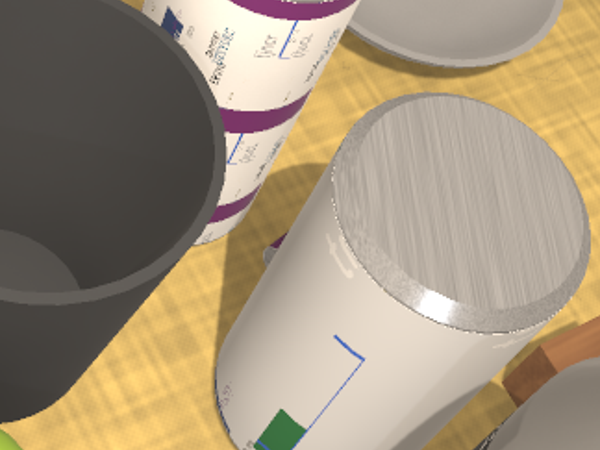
Input: Estimate how far from the lens the cup at (x=19, y=182) is. Reply in plain English.
Output: The depth is 41.6 centimeters.
Input: What distance is the can at (x=400, y=291) from the camera at? Reply in plain English.
Output: Maybe 32.6 centimeters.
Input: Calculate the distance from the can at (x=400, y=291) to the cup at (x=19, y=182). Reply in plain English.
Output: About 14.1 centimeters apart.
Input: Which of the point at (x=19, y=282) and the point at (x=452, y=58) is at the front, depth-wise? Reply in plain English.
Output: The point at (x=19, y=282) sits closer.
Input: When you look at this photo, can you tell me which of the two, the point at (x=475, y=375) or the point at (x=515, y=386), is positioned farther away from the camera that took it? Reply in plain English.
Output: The point at (x=515, y=386) lies farther out.
Input: Which is the more distant of the point at (x=571, y=421) and the point at (x=484, y=136)? Reply in plain English.
Output: The point at (x=484, y=136) is the farther one.
Input: Camera-to-point at (x=137, y=150) range? Reply in plain English.
Output: It's about 38.5 centimeters away.
Input: what is distance between the point at (x=484, y=136) and the point at (x=571, y=421)
Reply in plain English.
Output: Somewhere around 8.8 centimeters.
